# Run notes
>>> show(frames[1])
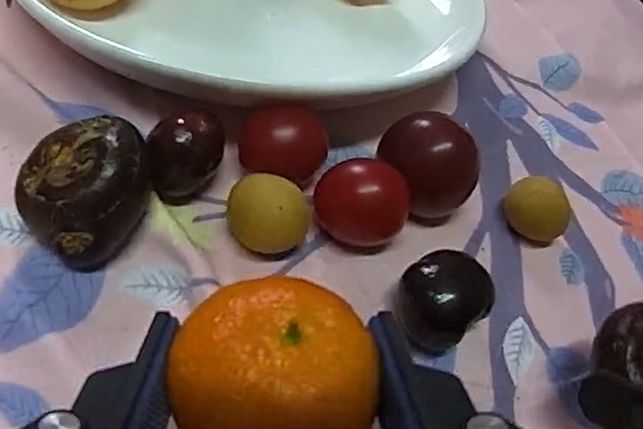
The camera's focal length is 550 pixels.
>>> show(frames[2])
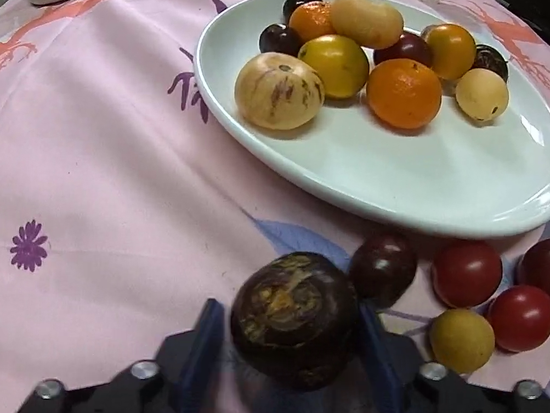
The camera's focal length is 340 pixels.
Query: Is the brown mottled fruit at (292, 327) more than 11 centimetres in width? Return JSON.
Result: {"result": false}
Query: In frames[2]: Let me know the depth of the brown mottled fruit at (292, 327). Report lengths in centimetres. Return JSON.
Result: {"result_cm": 10.1}
